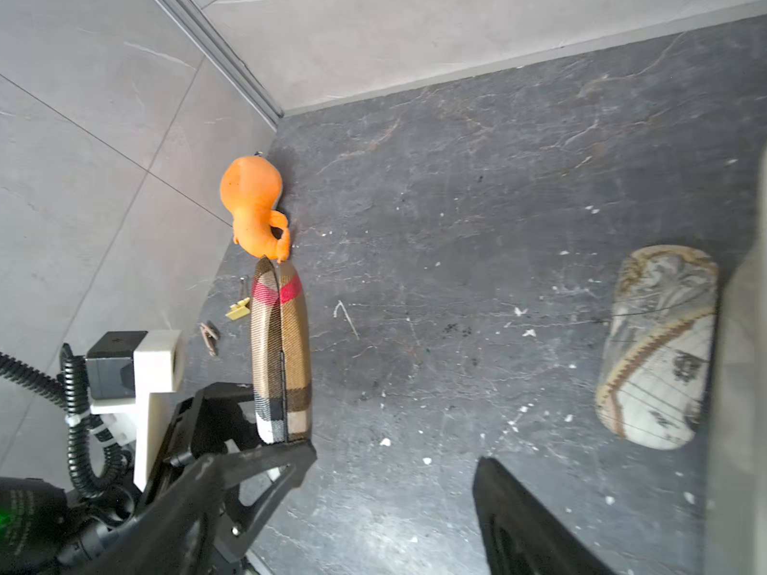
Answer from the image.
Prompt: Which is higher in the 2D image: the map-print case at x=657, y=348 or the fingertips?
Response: the map-print case at x=657, y=348

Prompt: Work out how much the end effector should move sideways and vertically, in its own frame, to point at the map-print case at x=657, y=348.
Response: 9.5 inches right, then 2.6 inches down

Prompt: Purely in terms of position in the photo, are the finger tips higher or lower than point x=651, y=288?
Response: lower

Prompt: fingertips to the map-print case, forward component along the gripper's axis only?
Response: approximately 5.8 inches

